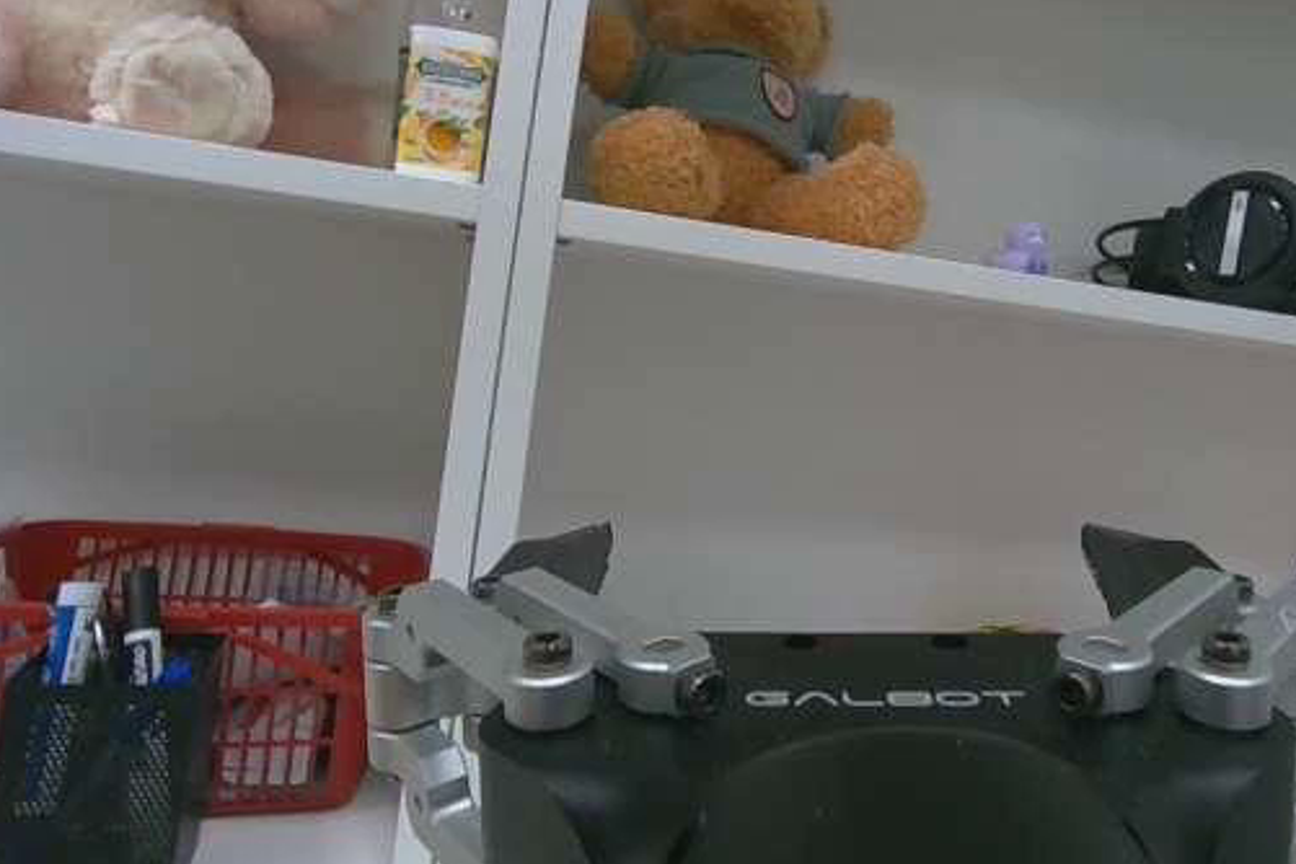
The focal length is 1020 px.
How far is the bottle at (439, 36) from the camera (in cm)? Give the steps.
Real span ~ 4.4 cm
Opposite edges: (407, 32), (497, 44)
Span in the image = sqrt((497 - 407)**2 + (44 - 32)**2) = 91 px
Distance from the camera = focal length * real span / span in the image = 1020 * 4.4 / 91 = 49.3 cm
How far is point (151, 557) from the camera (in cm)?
64.9
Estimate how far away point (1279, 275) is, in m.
0.656
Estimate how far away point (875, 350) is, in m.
0.802
